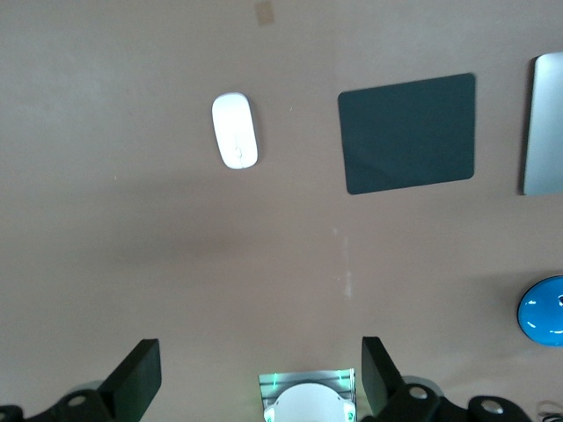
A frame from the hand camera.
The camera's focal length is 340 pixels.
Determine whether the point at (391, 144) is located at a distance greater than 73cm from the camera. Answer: nope
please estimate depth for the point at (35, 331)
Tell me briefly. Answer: Approximately 66.7cm.
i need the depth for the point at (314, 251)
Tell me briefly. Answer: About 59.6cm.
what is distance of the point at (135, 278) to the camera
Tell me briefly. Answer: 62.2cm or so.
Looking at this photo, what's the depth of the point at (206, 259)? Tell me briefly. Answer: Around 60.6cm.
